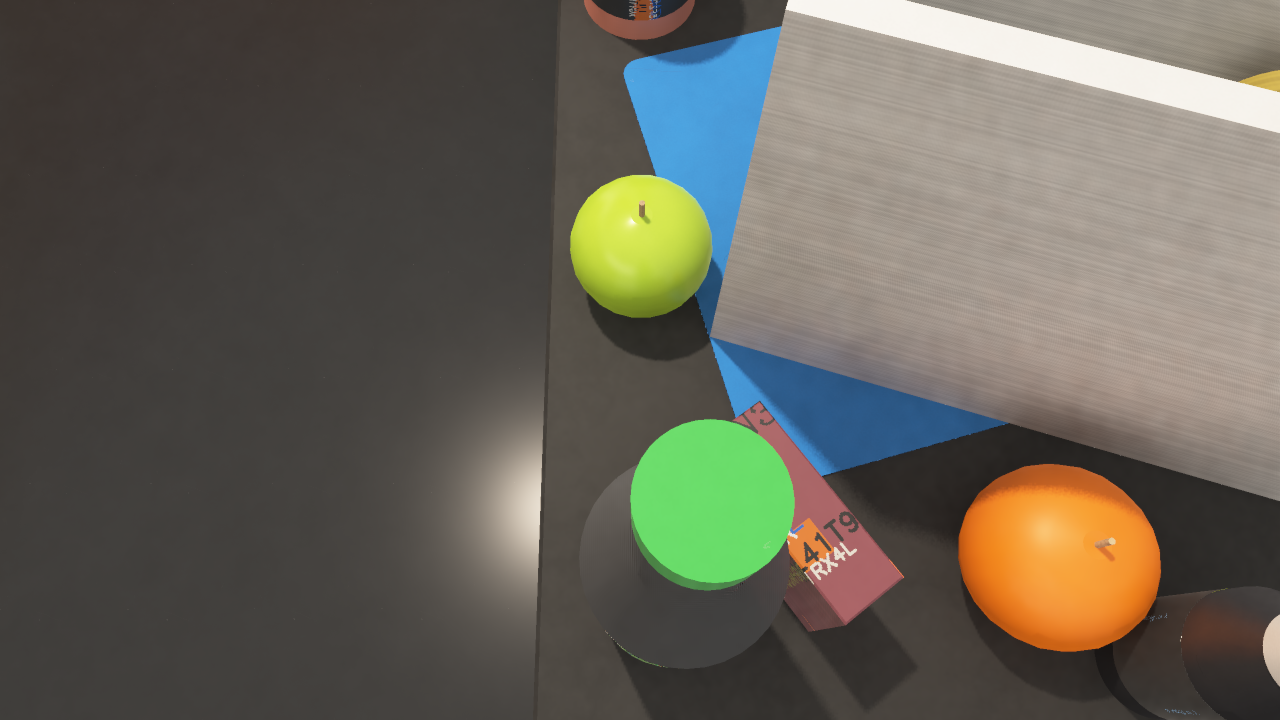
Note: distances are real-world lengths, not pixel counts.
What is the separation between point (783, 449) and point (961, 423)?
0.121m

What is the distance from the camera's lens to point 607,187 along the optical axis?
0.382 m

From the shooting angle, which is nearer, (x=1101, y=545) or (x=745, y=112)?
(x=1101, y=545)

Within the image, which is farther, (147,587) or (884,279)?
(147,587)

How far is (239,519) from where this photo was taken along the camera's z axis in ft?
3.801

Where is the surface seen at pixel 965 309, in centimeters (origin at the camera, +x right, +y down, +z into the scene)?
(11.9, -1.8, 31.4)

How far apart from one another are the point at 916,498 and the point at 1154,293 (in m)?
0.151

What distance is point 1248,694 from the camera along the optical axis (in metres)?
0.288

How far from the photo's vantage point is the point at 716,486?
158mm

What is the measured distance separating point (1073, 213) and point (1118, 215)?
11 mm

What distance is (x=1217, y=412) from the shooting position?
32.9 cm

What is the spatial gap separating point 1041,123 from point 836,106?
0.168 ft

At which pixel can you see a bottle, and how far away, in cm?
(695, 539), 15.5 cm

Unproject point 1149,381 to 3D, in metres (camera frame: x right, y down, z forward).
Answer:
(0.191, 0.008, 0.323)

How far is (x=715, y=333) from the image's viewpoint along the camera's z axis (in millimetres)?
408

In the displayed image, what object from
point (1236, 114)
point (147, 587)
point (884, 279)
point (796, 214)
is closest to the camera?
point (1236, 114)

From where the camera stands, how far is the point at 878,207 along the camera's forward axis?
0.271 meters

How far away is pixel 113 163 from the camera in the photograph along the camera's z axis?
4.392 feet
